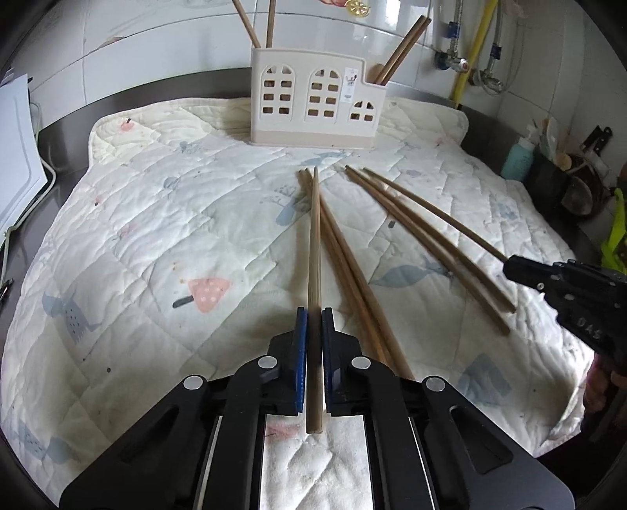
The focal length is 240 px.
Operator: Which one is more in the foreground, the spot at (295, 294) or the spot at (271, 387)?
Robot: Of the spot at (295, 294) and the spot at (271, 387), the shallower in depth is the spot at (271, 387).
Operator: How far away does the spot at (428, 242) sit from the point where this was shot in centimetres?
Robot: Seen from the camera, the spot at (428, 242) lies at a depth of 19.3 centimetres.
Operator: I need to know if the spot at (386, 268) is closer than 30 centimetres to the camera. (Y/N)
Robot: Y.
Operator: how far away is the spot at (428, 242) from the spot at (464, 283)
Measure in centimetres.
Robot: Straight-line distance, the spot at (464, 283) to the spot at (428, 242): 4.8 centimetres.
Operator: Is the spot at (288, 329) or the spot at (464, 283) the nearer one?
Robot: Measured from the camera, the closer of the spot at (288, 329) and the spot at (464, 283) is the spot at (288, 329).
